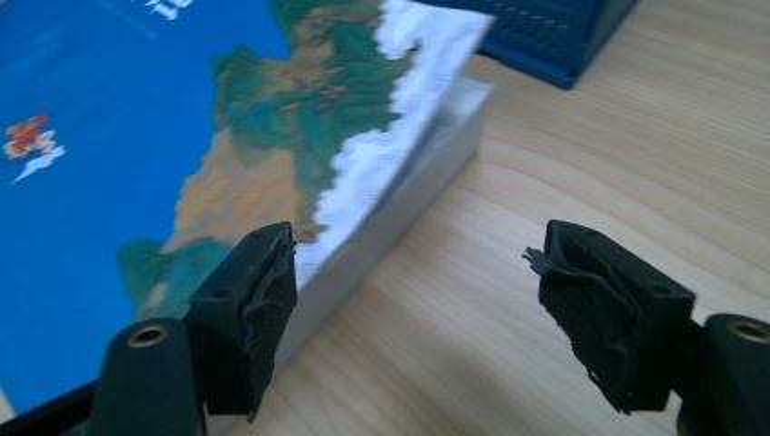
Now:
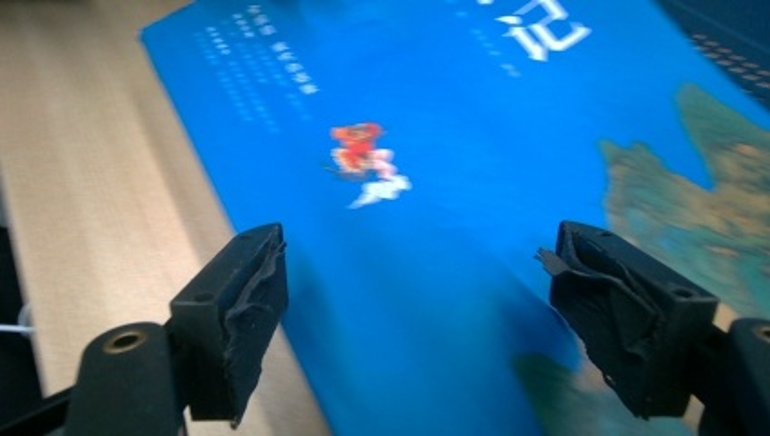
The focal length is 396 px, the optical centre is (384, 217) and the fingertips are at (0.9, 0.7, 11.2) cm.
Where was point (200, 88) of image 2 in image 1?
out of view
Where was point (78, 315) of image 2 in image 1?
out of view
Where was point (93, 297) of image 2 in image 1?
out of view
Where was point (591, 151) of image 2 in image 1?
[204, 70]
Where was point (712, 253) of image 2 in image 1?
[284, 111]
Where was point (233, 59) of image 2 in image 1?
out of view
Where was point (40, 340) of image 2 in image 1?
out of view
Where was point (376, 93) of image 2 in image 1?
[48, 89]
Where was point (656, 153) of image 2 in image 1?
[249, 48]
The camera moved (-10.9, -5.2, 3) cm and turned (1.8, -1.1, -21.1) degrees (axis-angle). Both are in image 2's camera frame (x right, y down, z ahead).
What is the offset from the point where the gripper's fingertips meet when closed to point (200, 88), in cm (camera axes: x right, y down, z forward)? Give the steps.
Same point in image 1: out of view, so can't triangulate
Depth ≈ 14.0 cm
Right of the camera = (x − centre x) × depth / focal length = (200 − 384) × 14.0 / 396 = -6.5 cm
Down from the camera = (y − centre y) × depth / focal length = (88 − 217) × 14.0 / 396 = -4.6 cm
Offset = (right, down, depth) − fingertips = (-6.5, -4.6, 14.0) − (0.9, 0.7, 11.2) = (-7.4, -5.3, 2.8) cm
Between the fingers? no
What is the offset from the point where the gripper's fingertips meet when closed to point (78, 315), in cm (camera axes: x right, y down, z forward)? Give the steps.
Same point in image 1: out of view, so can't triangulate
Depth ≈ 12.5 cm
Right of the camera = (x − centre x) × depth / focal length = (78 − 384) × 12.5 / 396 = -9.7 cm
Down from the camera = (y − centre y) × depth / focal length = (315 − 217) × 12.5 / 396 = 3.1 cm
Offset = (right, down, depth) − fingertips = (-9.7, 3.1, 12.5) − (0.9, 0.7, 11.2) = (-10.6, 2.4, 1.3) cm
Between the fingers? no
